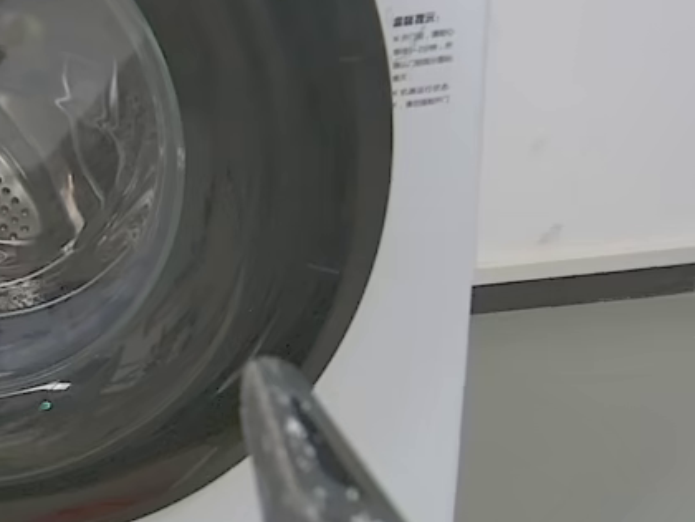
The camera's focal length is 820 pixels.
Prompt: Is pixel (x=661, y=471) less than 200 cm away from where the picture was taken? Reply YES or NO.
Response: YES.

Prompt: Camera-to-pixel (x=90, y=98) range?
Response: ~45.4 cm.

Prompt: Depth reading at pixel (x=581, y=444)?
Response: ~96.7 cm.

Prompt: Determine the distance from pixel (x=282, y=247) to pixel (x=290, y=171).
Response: ~4.1 cm.

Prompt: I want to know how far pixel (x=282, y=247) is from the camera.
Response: ~43.6 cm.

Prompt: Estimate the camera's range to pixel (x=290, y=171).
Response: ~41.9 cm.

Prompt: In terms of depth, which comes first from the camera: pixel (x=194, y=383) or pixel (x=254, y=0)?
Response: Pixel (x=254, y=0).

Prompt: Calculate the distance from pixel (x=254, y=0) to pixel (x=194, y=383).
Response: ~21.0 cm.

